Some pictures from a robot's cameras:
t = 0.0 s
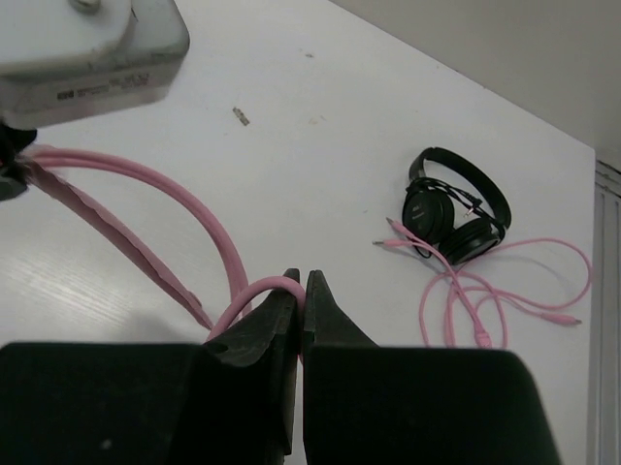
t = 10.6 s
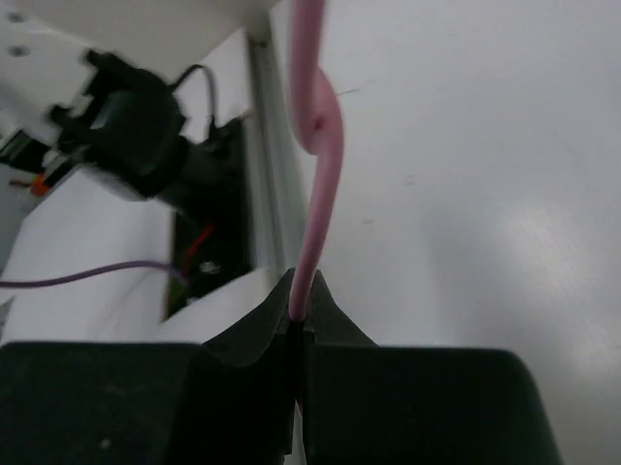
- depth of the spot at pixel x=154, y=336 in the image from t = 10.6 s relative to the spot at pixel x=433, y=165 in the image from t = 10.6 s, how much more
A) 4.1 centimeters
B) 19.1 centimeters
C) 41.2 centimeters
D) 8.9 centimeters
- D
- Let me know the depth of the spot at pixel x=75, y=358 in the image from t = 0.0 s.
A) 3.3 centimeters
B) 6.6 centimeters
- A
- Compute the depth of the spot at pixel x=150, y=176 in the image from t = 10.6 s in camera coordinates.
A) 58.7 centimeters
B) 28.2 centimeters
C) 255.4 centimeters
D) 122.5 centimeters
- B
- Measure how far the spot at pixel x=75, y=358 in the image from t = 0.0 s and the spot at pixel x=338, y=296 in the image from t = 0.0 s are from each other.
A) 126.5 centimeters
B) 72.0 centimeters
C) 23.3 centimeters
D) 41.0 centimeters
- D
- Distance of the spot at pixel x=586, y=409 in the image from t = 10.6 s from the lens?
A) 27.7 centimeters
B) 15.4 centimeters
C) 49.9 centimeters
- B
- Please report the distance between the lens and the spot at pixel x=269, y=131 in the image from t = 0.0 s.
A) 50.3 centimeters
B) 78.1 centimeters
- A
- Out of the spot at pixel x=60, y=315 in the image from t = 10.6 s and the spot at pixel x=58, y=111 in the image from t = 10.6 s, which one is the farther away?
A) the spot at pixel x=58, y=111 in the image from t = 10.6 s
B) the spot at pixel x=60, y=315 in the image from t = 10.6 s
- B
